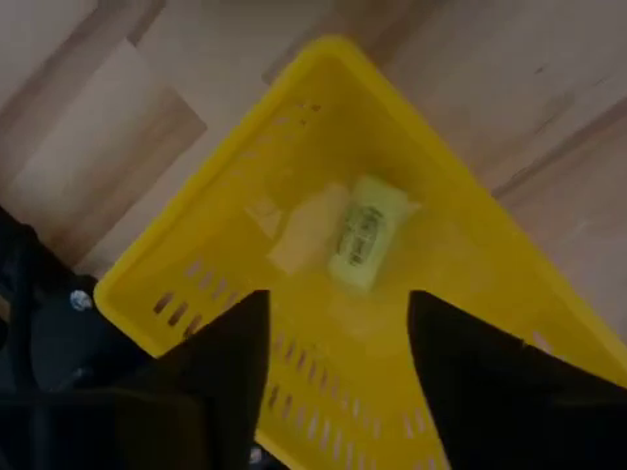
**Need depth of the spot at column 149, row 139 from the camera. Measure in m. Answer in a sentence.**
From the lens, the spot at column 149, row 139 is about 0.177m away.

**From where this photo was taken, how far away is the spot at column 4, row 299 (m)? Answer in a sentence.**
The camera sees the spot at column 4, row 299 at a depth of 0.199m.

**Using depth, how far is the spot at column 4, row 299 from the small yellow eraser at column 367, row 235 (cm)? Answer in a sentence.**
The Euclidean distance from the spot at column 4, row 299 to the small yellow eraser at column 367, row 235 measures 17.5cm.

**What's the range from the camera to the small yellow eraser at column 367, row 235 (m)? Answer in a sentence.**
Measured from the camera, the small yellow eraser at column 367, row 235 is 0.178m away.

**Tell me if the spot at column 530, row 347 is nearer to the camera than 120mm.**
Yes

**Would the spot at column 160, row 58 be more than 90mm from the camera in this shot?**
Yes

